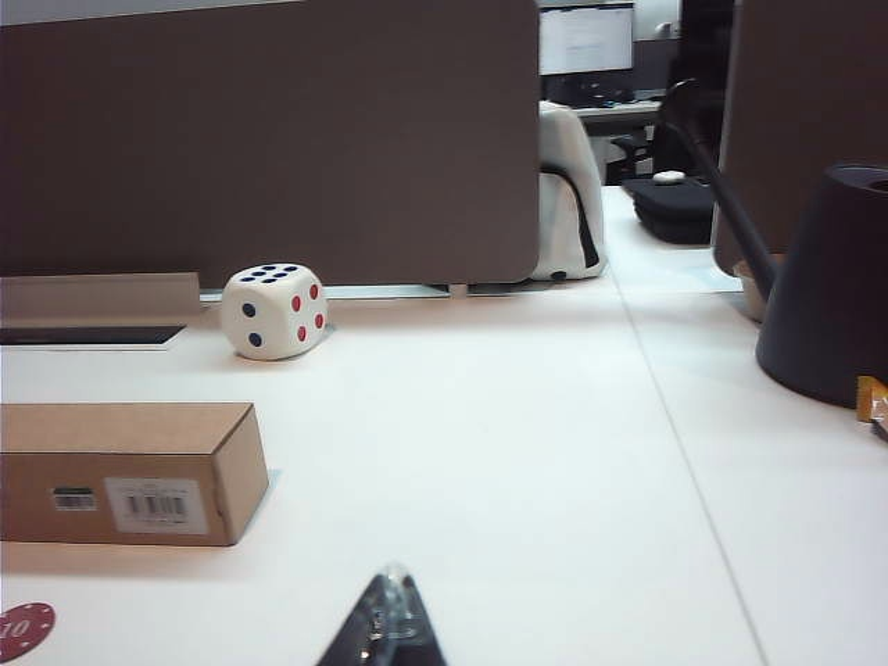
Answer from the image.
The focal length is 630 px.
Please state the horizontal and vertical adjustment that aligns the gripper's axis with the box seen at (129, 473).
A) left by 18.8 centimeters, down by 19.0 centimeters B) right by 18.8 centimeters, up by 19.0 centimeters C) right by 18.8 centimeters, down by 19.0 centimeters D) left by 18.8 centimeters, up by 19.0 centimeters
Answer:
A
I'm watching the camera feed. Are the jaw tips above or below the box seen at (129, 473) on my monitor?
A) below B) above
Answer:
A
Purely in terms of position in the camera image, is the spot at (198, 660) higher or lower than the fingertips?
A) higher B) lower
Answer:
B
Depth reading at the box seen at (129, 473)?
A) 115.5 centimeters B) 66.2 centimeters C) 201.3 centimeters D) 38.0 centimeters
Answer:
D
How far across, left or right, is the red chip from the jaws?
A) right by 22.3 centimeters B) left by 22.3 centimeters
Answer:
B
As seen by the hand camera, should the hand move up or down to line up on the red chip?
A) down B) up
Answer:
A
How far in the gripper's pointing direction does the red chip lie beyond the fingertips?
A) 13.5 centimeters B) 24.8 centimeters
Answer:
A
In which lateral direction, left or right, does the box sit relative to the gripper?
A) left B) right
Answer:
A
